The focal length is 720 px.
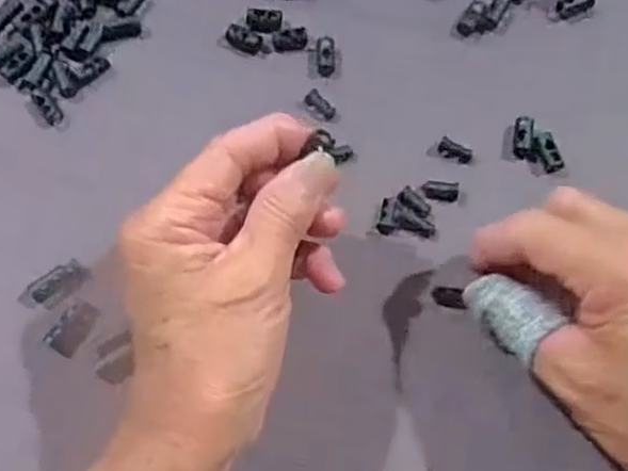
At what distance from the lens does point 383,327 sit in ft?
1.038

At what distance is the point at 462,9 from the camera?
378 mm

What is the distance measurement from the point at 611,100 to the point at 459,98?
231mm

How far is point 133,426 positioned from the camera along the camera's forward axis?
0.238m

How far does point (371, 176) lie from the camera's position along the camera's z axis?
34.5 centimetres

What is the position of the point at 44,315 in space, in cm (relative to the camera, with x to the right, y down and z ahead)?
(-12.0, 3.6, 32.1)

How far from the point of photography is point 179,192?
25.5 centimetres

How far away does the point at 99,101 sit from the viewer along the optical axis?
0.363 metres

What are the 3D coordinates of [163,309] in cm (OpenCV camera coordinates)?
(-5.0, 2.5, 24.1)

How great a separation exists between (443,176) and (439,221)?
26 millimetres

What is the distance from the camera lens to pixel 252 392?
241mm

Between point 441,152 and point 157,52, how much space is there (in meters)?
0.154

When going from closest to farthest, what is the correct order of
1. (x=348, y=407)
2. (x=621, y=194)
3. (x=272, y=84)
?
(x=348, y=407) < (x=272, y=84) < (x=621, y=194)

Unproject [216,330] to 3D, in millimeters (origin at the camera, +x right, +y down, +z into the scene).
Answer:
(-32, 31, 237)

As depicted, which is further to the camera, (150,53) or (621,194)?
(621,194)

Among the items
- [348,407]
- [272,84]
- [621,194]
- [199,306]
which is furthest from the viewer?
[621,194]

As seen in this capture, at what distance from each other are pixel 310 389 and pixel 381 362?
0.106ft

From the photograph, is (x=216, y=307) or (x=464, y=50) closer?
(x=216, y=307)

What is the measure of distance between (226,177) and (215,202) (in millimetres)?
11

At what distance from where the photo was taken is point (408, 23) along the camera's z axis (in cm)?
37.6

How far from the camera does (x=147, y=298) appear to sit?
0.803ft

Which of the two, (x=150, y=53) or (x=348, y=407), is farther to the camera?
(x=150, y=53)

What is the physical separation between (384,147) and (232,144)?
4.21 inches
